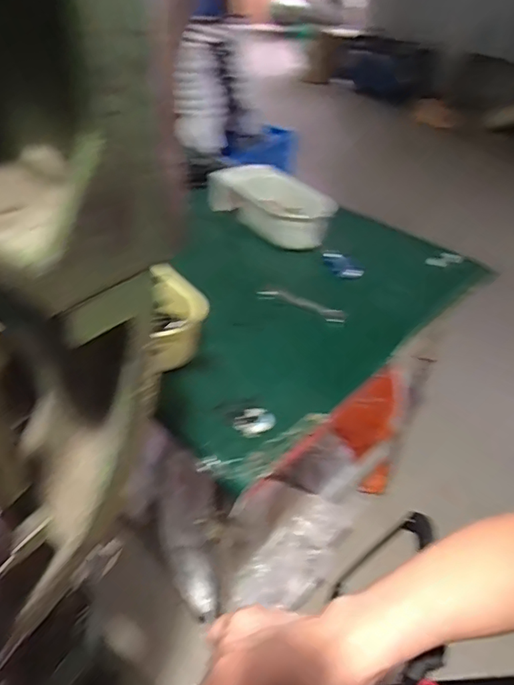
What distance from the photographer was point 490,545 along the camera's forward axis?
38.5 centimetres

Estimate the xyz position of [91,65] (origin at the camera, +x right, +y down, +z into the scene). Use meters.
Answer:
(-0.053, -0.089, 0.165)

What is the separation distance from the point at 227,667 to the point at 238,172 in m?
0.950

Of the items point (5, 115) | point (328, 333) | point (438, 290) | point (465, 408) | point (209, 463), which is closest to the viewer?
point (5, 115)

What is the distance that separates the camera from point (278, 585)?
3.764ft

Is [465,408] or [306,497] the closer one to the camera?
[306,497]

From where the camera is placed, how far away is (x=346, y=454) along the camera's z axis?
1.532 m

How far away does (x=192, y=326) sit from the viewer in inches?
29.57

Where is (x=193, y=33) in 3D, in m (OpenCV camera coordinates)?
(-0.249, -1.209, 2.025)

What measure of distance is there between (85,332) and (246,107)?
2.295m

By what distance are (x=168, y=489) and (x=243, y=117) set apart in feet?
6.022

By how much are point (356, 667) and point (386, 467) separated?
1267 millimetres

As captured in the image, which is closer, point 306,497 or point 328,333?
point 328,333

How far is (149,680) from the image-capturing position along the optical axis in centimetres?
120.2

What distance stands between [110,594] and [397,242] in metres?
1.045

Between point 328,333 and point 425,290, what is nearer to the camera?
point 328,333

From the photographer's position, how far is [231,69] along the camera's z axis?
2.158m

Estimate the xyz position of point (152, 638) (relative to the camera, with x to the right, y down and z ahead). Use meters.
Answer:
(-0.255, 0.723, 1.266)

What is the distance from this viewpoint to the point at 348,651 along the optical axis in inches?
13.52

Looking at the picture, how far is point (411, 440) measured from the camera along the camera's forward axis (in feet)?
5.059

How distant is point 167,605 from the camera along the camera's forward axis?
132.4cm

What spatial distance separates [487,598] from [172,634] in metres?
1.160

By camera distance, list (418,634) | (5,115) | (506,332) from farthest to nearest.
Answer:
(506,332)
(418,634)
(5,115)
